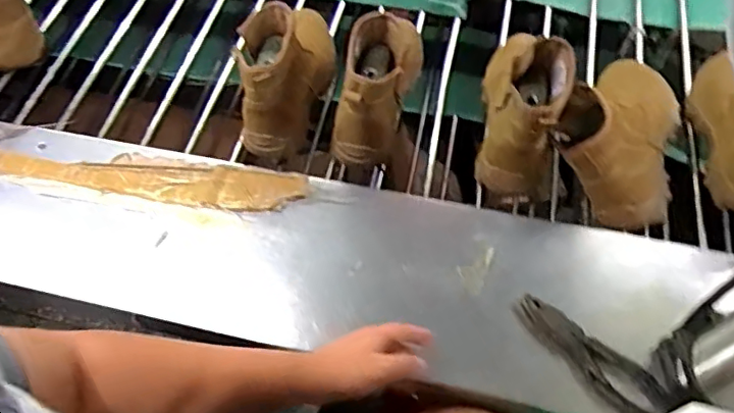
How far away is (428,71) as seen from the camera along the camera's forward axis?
4.571 feet

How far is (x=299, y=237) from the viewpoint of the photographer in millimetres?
757

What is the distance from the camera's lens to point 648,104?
2.824 feet

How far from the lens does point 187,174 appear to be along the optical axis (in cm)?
80.4

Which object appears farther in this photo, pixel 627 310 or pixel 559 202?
pixel 559 202

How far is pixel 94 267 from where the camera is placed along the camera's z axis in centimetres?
72.5

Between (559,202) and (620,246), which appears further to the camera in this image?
(559,202)

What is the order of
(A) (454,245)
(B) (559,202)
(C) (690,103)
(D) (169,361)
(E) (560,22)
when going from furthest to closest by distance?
1. (E) (560,22)
2. (B) (559,202)
3. (C) (690,103)
4. (A) (454,245)
5. (D) (169,361)

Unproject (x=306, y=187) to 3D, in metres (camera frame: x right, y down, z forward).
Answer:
(-0.082, -0.026, 0.802)

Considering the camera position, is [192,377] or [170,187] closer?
[192,377]

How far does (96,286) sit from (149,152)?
210mm

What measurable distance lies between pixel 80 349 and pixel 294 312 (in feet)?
0.917

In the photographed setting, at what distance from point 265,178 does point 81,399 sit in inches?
15.61

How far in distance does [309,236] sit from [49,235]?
1.127 ft

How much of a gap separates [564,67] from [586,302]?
0.285 m

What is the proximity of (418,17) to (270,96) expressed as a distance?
43.0 cm

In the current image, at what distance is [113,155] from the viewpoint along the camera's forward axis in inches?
31.75

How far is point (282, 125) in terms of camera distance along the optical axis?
2.672 feet

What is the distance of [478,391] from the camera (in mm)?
672

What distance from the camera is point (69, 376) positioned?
473mm

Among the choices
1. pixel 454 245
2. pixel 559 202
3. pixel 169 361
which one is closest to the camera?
pixel 169 361

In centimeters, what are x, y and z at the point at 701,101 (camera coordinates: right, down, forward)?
(47.8, -15.0, 91.5)

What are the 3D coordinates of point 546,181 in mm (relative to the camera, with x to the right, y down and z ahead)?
(391, -55, 1361)
